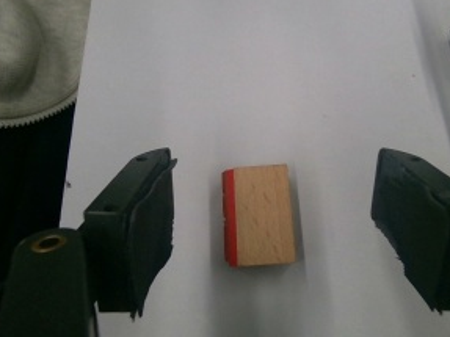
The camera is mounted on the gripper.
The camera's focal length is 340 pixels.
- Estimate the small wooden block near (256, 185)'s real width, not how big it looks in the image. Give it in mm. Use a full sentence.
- The real width of the small wooden block near (256, 185) is roughly 24 mm.
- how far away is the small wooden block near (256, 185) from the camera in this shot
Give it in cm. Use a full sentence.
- Relative to the camera, the small wooden block near (256, 185) sits at a depth of 12.5 cm.
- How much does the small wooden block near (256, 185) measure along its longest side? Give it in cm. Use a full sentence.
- The physical length of the small wooden block near (256, 185) comes to roughly 3.4 cm.
